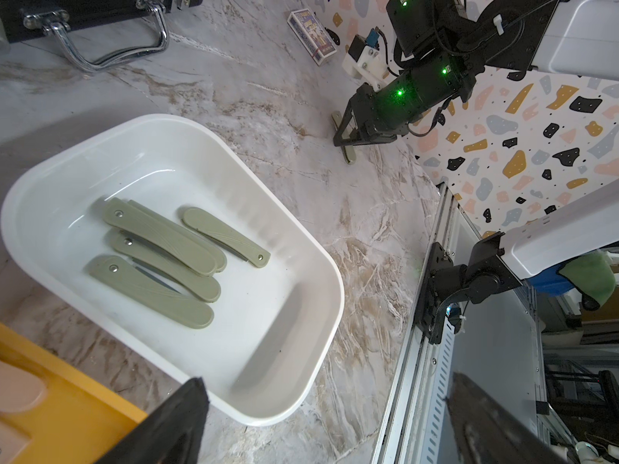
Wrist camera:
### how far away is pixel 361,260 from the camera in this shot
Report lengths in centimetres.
Approximately 40.7cm

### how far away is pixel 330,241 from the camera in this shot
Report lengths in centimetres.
Approximately 38.2cm

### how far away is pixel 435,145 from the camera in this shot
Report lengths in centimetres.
Approximately 63.8cm

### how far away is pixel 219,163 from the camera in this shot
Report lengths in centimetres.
Approximately 26.4cm

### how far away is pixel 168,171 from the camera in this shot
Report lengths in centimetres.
Approximately 27.0cm

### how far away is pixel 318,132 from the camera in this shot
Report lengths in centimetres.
Approximately 44.4cm

